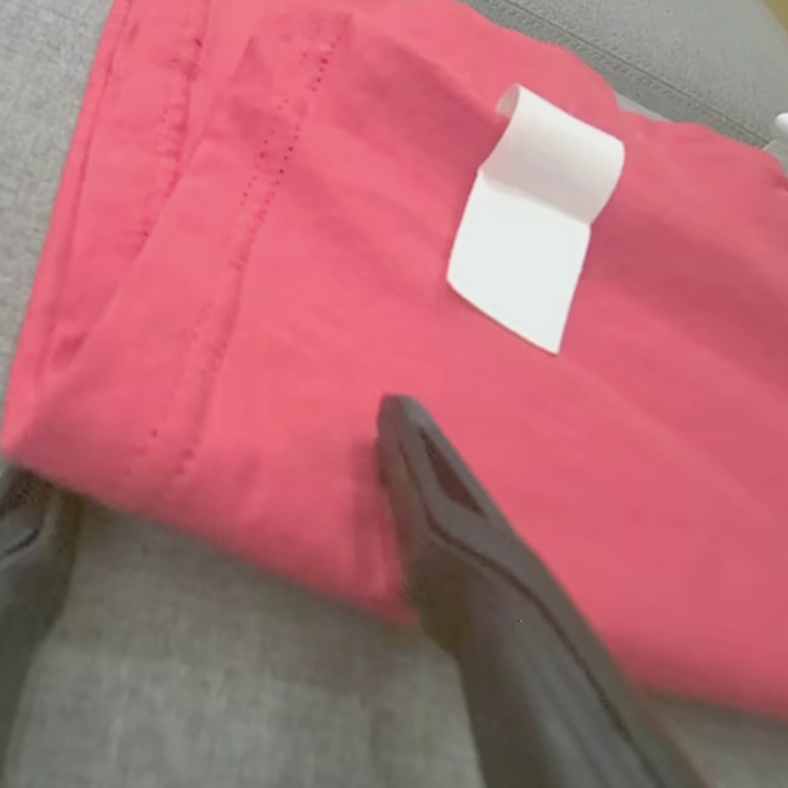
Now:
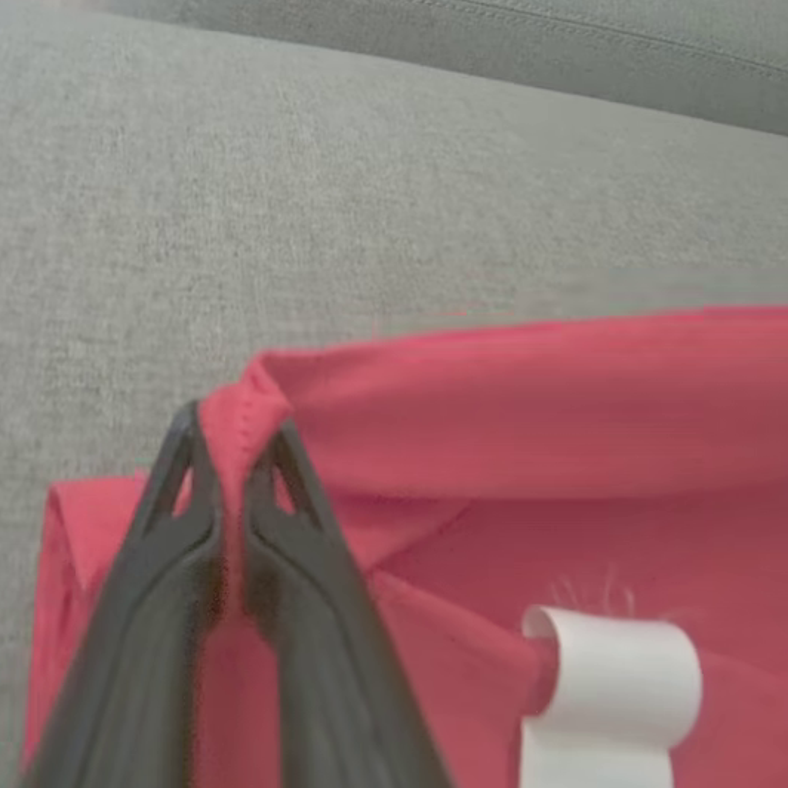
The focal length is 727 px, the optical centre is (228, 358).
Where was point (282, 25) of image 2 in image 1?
out of view
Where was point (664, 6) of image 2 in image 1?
[671, 52]
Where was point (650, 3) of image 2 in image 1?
[659, 46]
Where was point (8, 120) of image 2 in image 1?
out of view
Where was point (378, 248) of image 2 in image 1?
hidden
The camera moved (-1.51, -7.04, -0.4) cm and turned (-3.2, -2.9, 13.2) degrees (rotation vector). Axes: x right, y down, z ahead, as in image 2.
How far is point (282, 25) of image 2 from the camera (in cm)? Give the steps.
Same point in image 1: out of view, so can't triangulate
Estimated depth ≈ 40.7 cm
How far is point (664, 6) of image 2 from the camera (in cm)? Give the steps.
Same point in image 1: (671, 52)
Lens distortion: too large to triangulate
Estimated depth ≈ 44.2 cm
